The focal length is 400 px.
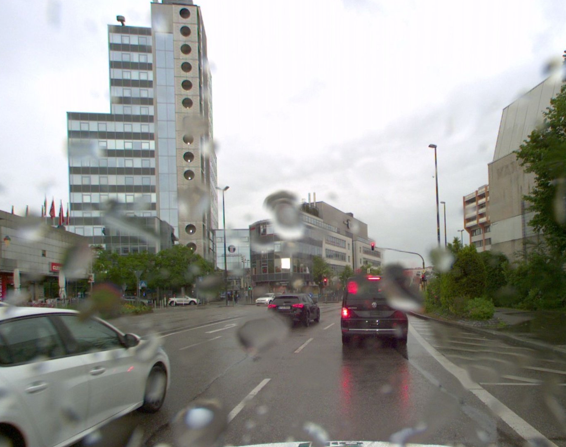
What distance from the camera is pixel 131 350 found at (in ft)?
15.9

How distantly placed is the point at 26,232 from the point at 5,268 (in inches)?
169

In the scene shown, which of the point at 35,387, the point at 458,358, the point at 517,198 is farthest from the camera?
the point at 517,198

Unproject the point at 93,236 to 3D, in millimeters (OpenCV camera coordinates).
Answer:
(-34797, 3007, 79430)

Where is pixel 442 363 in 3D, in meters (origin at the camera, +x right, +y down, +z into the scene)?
(3.32, 2.85, 7.63)

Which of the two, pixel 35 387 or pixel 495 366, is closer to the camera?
pixel 35 387

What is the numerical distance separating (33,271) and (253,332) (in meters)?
29.8

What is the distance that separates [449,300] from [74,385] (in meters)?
16.7

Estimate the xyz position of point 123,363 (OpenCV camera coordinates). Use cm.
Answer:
(-176, 155, 449)

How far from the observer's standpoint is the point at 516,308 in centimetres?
2126

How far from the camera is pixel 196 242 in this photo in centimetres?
8039

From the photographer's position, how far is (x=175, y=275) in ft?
227

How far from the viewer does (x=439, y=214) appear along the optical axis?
99.8 ft

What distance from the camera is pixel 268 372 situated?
727 centimetres

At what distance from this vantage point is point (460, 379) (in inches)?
243

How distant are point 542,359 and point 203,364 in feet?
24.1

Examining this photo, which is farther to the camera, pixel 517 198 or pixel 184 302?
pixel 184 302

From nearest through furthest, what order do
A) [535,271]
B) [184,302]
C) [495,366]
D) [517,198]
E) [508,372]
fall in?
[508,372], [495,366], [535,271], [517,198], [184,302]

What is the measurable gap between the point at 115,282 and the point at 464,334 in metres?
70.0

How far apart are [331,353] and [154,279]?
210 ft

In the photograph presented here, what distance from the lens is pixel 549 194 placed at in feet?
57.9

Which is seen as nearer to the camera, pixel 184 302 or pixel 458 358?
pixel 458 358

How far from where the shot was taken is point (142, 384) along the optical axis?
15.8 feet
